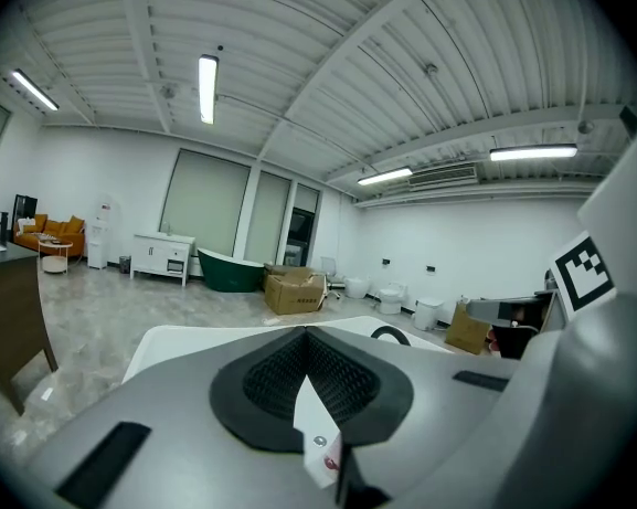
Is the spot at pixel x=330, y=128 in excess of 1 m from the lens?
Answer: Yes.
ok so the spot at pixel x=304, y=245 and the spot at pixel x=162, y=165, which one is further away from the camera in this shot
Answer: spot at pixel x=304, y=245
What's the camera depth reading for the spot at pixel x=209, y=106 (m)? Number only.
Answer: 1.33
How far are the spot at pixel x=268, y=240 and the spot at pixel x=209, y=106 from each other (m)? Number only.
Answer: 2.72
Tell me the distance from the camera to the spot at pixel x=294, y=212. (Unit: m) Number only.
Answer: 3.93
